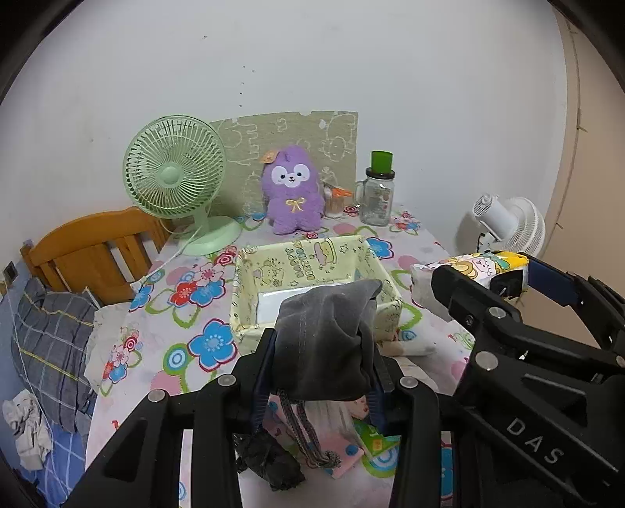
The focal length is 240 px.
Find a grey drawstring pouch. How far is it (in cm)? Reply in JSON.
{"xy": [324, 340], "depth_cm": 8.5}
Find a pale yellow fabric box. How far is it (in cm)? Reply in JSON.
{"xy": [309, 260], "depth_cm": 37.8}
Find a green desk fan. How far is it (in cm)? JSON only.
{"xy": [174, 180], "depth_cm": 36.1}
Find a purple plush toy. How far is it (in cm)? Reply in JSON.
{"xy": [293, 192], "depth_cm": 53.4}
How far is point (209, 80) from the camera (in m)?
0.410
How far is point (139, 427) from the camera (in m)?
0.047
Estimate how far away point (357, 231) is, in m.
0.575
